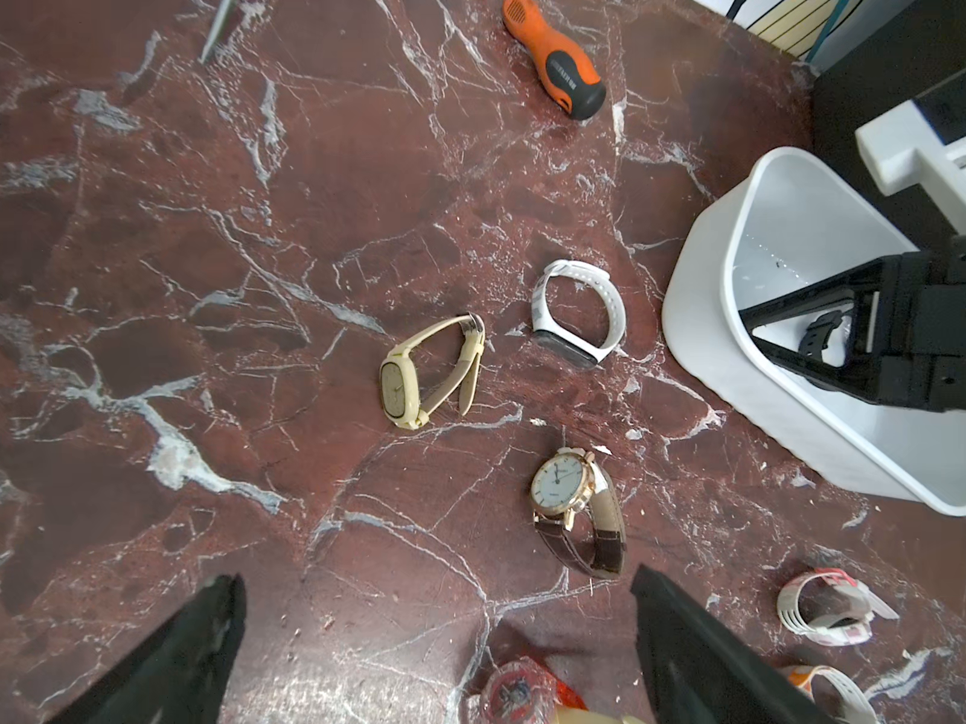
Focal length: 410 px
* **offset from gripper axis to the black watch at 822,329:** 30 centimetres right, then 3 centimetres down.
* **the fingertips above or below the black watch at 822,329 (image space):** Below.
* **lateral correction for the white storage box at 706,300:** 17 centimetres right.
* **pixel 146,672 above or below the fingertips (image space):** Below.
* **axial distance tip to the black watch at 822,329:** 23 centimetres.
